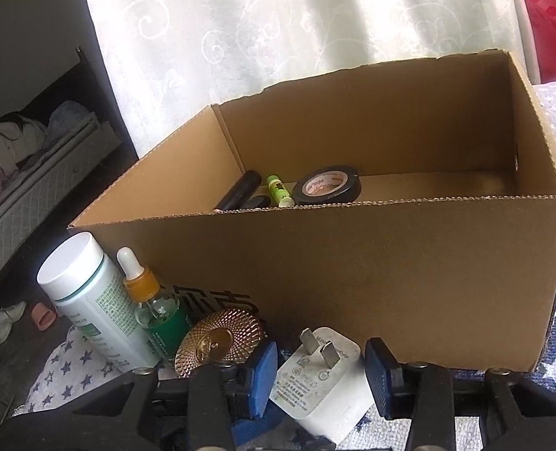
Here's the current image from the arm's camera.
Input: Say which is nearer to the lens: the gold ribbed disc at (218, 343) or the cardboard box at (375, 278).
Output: the cardboard box
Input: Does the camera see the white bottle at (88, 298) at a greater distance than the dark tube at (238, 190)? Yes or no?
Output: no
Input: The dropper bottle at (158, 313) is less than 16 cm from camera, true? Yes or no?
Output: no
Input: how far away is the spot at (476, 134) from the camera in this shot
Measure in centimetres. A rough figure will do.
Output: roughly 28 cm
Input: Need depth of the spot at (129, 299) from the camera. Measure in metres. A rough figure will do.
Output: roughly 0.24 m
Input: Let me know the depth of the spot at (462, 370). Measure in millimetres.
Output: roughly 168 mm
